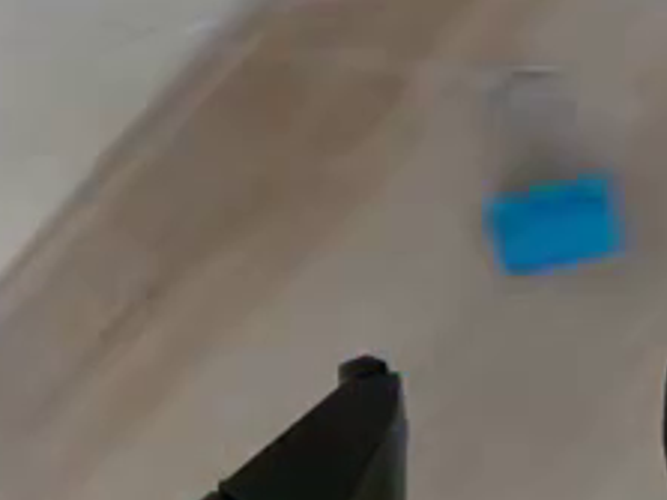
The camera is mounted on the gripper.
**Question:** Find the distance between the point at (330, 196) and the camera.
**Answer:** 12.4 centimetres

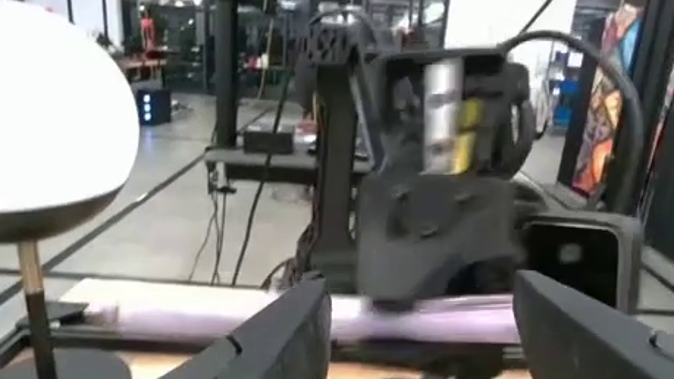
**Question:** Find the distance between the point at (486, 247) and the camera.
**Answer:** 17.6 centimetres

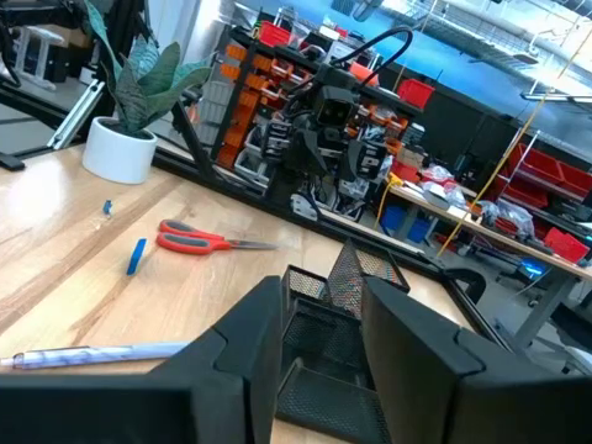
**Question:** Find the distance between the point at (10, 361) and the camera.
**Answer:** 24.4 centimetres

